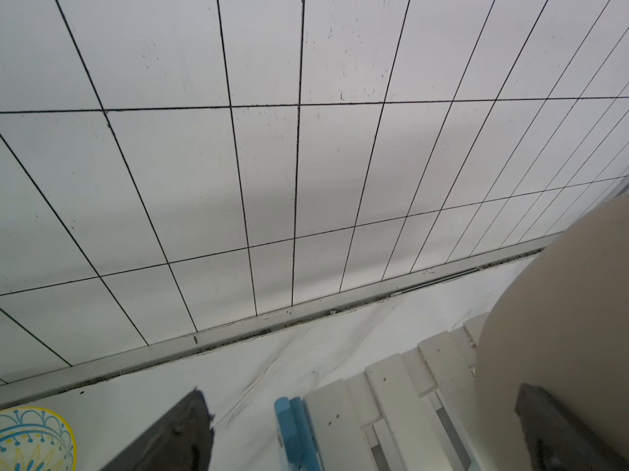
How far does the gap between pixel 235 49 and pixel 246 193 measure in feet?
0.382

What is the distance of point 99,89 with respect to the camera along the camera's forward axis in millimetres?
209

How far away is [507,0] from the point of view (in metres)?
0.220

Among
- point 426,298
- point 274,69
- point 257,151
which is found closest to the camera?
point 274,69

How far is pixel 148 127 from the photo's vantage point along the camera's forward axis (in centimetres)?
23.1

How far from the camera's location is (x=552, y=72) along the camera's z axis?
0.287 metres

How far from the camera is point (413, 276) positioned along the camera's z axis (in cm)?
51.8

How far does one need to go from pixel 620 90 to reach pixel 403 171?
12.17 inches

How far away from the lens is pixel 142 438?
0.277ft

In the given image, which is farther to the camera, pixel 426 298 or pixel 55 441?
pixel 426 298

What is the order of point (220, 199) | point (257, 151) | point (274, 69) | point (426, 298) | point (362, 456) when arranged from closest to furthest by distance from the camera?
1. point (362, 456)
2. point (274, 69)
3. point (257, 151)
4. point (220, 199)
5. point (426, 298)

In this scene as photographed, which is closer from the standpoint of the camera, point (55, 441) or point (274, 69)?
point (274, 69)

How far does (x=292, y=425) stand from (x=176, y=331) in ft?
1.125

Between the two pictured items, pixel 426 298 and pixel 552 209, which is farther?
pixel 552 209

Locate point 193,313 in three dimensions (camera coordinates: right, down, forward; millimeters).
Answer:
(-143, 88, 408)

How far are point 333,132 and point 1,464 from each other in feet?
1.371

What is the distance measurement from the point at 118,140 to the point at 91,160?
0.082 feet

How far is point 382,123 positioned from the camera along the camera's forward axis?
27.3cm

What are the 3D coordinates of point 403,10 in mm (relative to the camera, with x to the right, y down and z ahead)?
(63, -150, 209)

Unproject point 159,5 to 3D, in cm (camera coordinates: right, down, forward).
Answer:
(-8.4, -12.0, 18.3)

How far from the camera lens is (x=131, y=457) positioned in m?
0.079

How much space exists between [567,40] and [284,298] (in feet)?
1.379

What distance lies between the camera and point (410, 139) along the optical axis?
0.967ft
